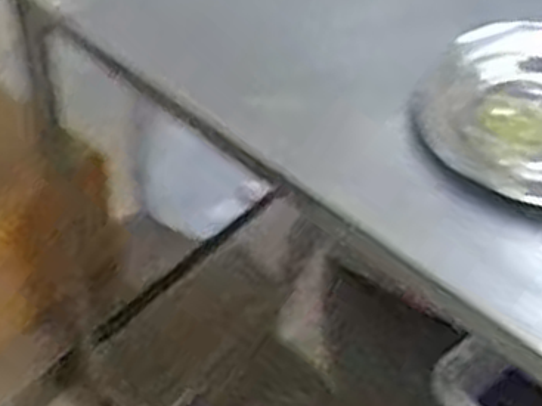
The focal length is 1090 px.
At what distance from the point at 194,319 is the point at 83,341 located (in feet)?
0.651

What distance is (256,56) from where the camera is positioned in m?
1.017

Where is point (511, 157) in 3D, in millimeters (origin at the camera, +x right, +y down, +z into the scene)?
(217, -41, 998)

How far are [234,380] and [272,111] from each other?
2.743 ft

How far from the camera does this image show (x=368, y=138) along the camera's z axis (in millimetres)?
961

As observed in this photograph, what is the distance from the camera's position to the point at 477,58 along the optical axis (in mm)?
1076

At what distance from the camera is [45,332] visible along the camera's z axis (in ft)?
5.100

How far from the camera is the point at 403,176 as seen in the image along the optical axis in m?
0.948

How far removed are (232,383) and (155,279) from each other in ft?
0.671

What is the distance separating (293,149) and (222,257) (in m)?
0.829

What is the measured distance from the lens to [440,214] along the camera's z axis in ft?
3.094

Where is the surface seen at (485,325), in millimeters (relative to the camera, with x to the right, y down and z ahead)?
(172, 99, 884)

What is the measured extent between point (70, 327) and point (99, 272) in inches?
3.58

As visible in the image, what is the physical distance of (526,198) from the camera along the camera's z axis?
0.965 m

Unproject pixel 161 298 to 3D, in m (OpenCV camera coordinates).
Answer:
(-0.170, 0.149, 1.683)

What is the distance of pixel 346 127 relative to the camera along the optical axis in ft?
3.177

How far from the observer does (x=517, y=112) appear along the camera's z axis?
1036mm
